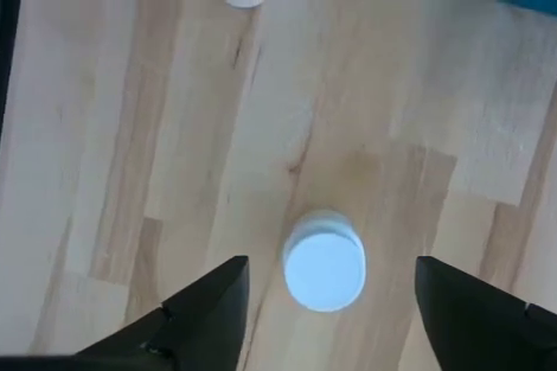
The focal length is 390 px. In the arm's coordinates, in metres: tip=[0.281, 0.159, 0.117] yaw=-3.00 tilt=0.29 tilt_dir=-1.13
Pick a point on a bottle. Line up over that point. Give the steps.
Bottle: at (325, 257)
Where the gripper would land: (341, 243)
Offset right in the picture: about -0.006 m
Offset up in the picture: about -0.006 m
Picture right, in the arm's axes = (cos(yaw), sin(yaw)) = (cos(-3.00), sin(-3.00)) = (-0.990, -0.141)
Picture up, in the arm's axes = (-sin(yaw), cos(yaw)) = (0.141, -0.990)
Move = offset right * picture right + offset up * picture up = -0.006 * (-0.990, -0.141) + (-0.006) * (0.141, -0.990) = (0.005, 0.007) m
New position = tip + move = (0.281, 0.159) + (0.005, 0.007) = (0.286, 0.166) m
Distance to move = sqrt(0.005^2 + 0.007^2) = 0.009 m
Lined up before the move (within 0.02 m)? 0.009 < 0.02, so yes
